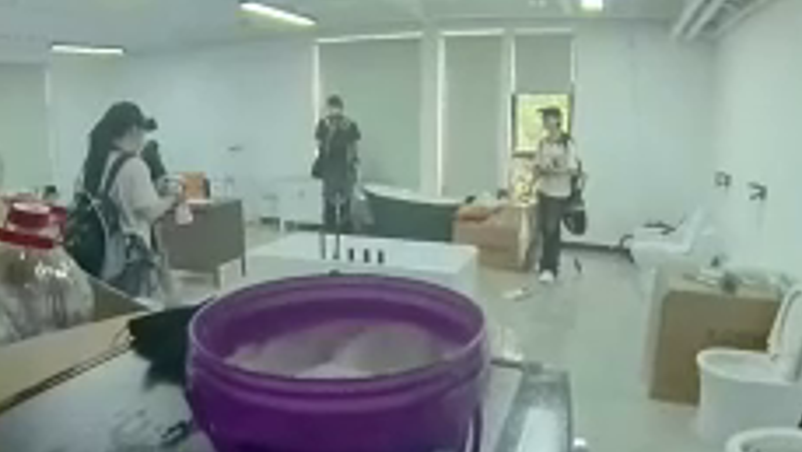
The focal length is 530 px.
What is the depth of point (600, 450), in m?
2.200
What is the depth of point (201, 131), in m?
4.570
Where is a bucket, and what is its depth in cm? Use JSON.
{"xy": [313, 439], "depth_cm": 22.1}
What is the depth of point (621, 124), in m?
4.532
